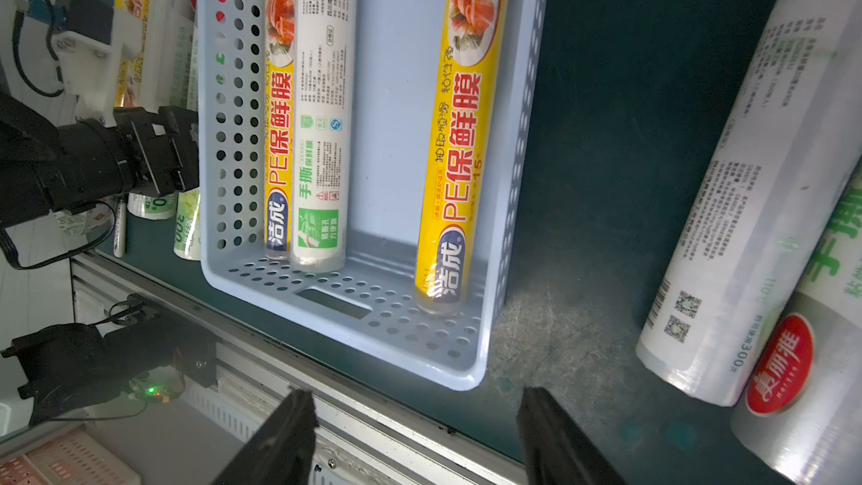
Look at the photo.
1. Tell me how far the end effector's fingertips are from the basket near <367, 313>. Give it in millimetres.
165 mm.
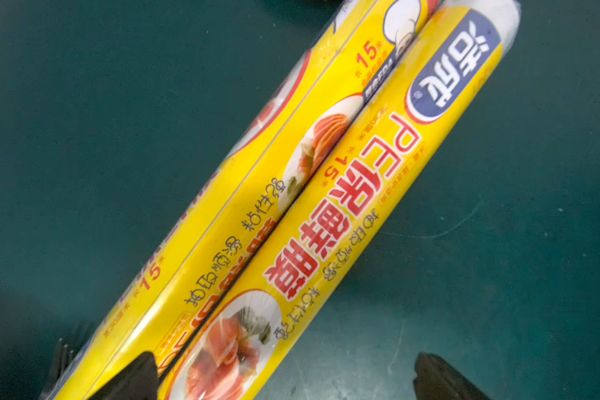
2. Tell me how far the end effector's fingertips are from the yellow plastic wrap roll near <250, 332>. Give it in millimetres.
27 mm.
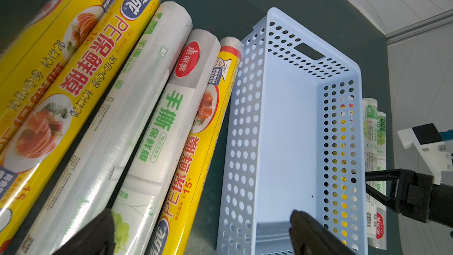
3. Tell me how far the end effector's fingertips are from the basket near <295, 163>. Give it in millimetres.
320 mm.
